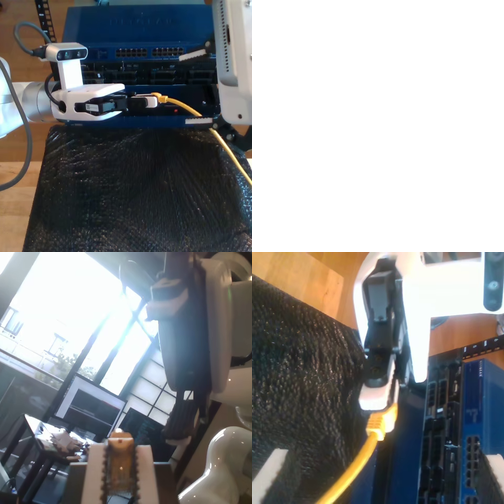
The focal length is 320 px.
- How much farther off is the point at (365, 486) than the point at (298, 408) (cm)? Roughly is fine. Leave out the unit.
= 12
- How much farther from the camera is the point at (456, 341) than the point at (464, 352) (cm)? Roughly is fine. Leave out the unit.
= 156
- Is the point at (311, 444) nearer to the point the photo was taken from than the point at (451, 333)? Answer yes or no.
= yes
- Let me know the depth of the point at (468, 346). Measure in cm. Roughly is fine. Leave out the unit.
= 63
